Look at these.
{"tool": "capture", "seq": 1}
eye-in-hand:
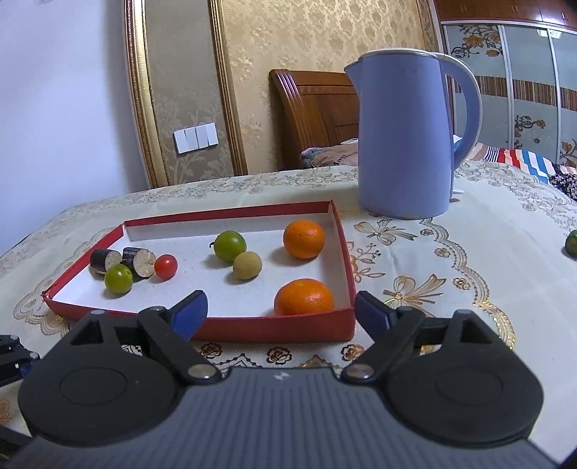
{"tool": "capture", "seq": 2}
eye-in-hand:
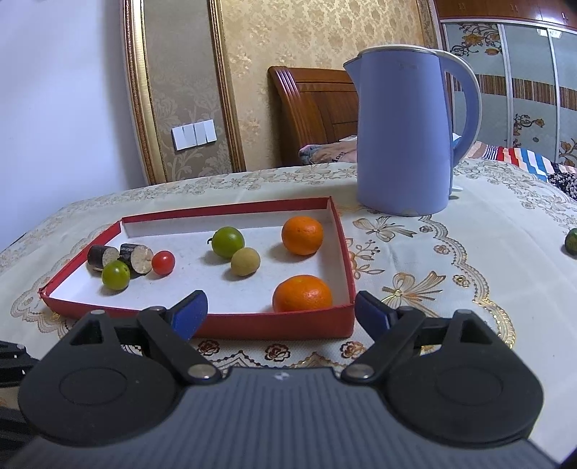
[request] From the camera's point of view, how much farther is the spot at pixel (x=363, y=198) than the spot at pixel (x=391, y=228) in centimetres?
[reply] 7.3
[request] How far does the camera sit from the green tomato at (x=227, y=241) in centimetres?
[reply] 27.9
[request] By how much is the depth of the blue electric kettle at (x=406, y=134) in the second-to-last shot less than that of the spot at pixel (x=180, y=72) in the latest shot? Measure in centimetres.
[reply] 55.7
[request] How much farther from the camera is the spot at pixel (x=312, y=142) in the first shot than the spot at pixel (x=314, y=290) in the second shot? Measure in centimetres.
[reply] 102.9
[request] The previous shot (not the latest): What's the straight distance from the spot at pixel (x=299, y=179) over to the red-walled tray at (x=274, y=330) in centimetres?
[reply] 43.0
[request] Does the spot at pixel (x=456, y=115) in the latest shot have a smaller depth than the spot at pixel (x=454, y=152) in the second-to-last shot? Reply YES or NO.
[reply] NO
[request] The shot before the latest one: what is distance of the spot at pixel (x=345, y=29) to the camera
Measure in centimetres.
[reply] 134.2
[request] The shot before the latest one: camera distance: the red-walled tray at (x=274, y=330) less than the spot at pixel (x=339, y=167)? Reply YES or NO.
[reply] YES
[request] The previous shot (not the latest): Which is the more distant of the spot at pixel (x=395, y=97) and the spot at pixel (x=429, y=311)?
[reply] spot at pixel (x=395, y=97)
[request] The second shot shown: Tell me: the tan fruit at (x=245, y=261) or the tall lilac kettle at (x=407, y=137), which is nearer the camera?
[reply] tan fruit
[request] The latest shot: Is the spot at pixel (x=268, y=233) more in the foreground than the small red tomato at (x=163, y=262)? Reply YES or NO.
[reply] NO
